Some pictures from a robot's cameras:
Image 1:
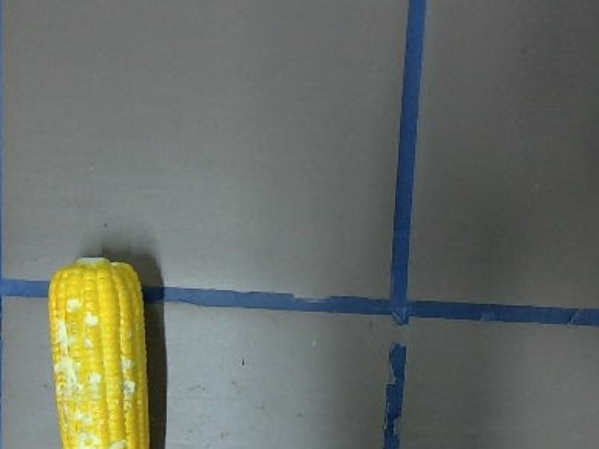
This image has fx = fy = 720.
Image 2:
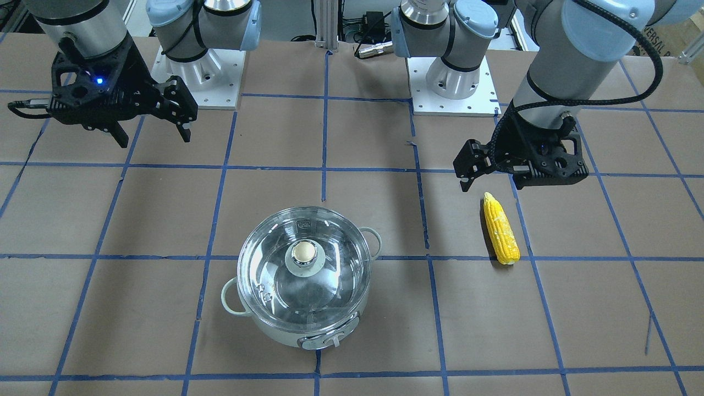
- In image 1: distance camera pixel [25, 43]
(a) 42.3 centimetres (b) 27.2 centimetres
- a
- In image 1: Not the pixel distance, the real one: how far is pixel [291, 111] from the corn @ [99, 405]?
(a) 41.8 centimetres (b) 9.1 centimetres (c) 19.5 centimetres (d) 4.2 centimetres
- c
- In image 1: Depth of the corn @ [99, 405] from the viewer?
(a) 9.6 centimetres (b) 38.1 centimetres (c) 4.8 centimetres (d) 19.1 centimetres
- b
